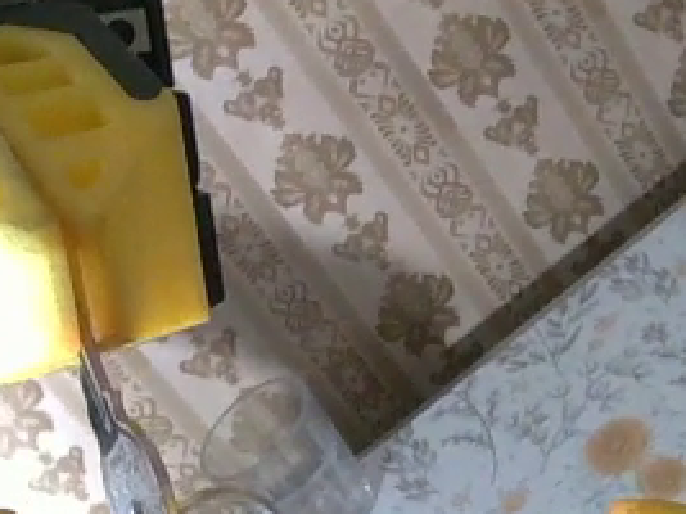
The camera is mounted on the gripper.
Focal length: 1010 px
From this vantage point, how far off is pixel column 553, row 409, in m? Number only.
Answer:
0.633
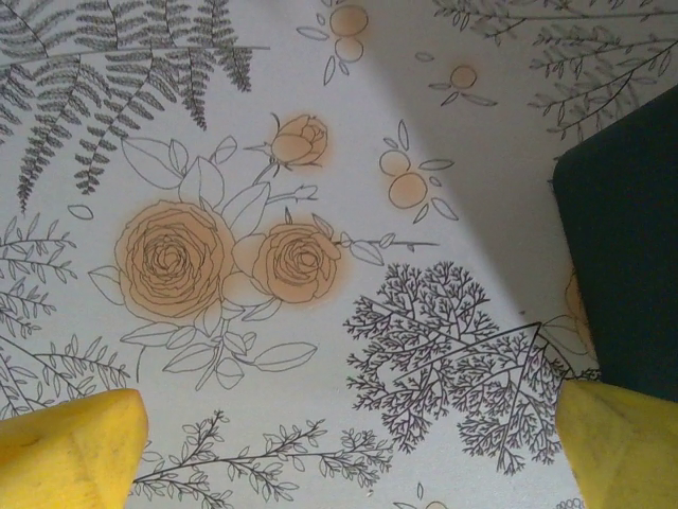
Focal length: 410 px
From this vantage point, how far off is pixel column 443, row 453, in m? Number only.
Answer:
0.129
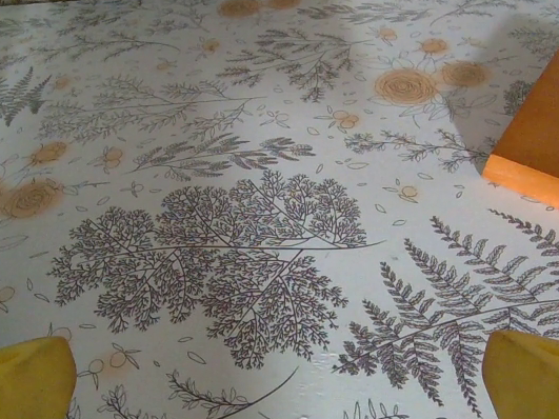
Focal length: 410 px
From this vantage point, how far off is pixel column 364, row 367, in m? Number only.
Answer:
0.162
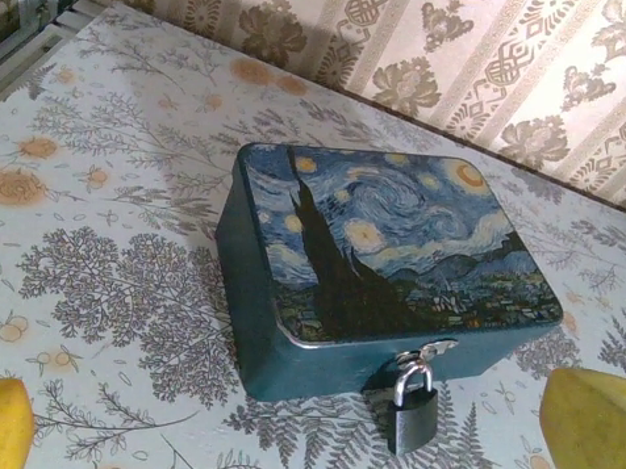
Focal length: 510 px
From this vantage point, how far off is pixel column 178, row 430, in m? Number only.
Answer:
0.257
